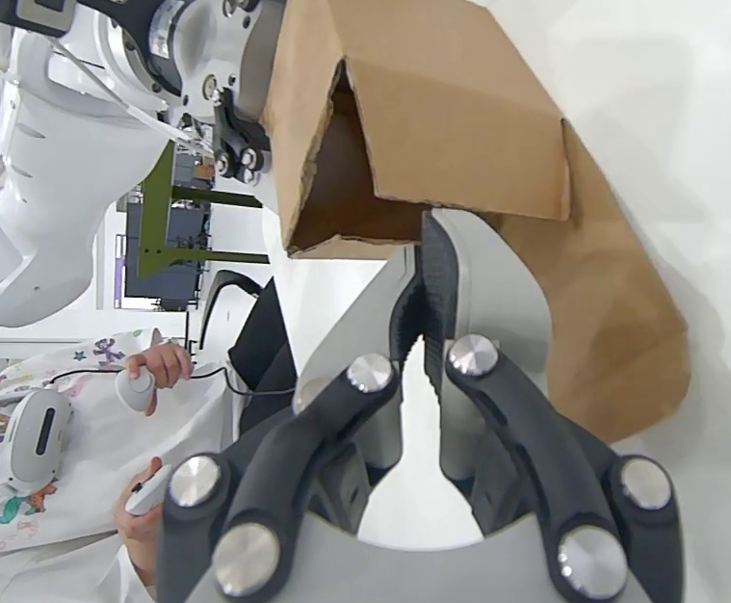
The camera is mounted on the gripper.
**Does the camera see the point at (60, 239) from a shorter distance than the point at (571, 509)?**
Nope

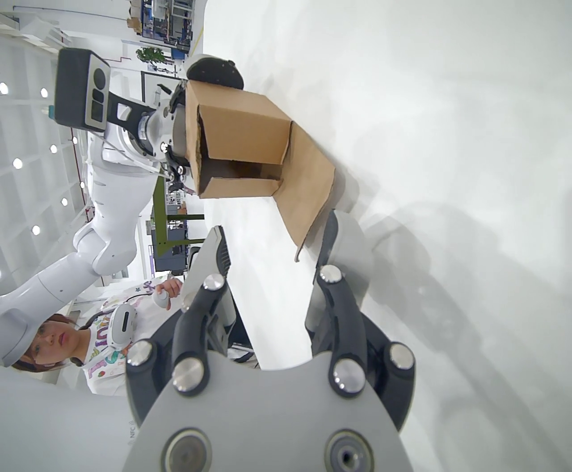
**Does the camera see the point at (484, 79) from a shorter distance than the point at (357, 70)?**
Yep

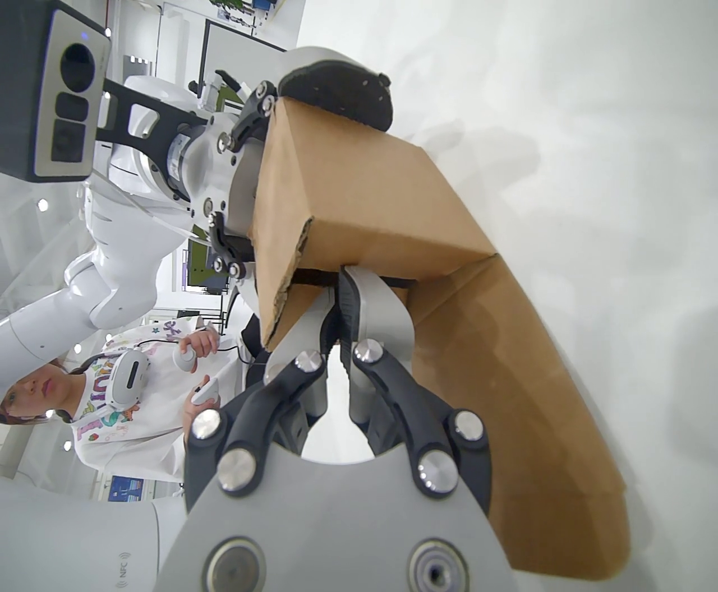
**Does the camera see the point at (254, 183) from a shorter distance than the point at (187, 64)?**
Yep

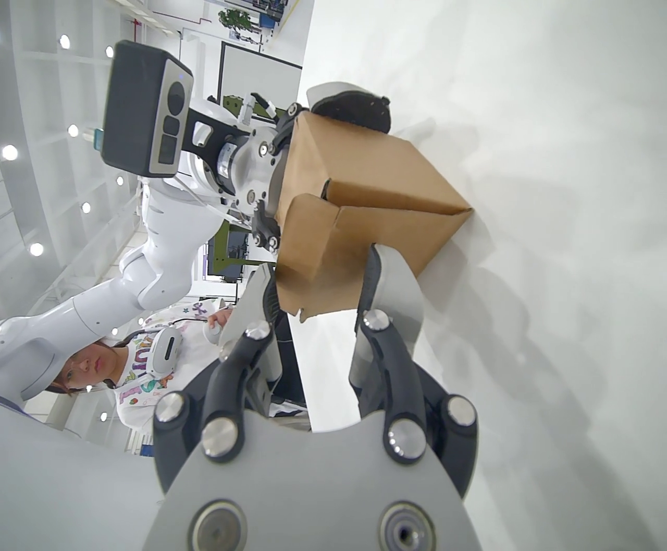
**Does the camera see the point at (519, 77) from a shorter distance than the point at (374, 69)?**
Yep

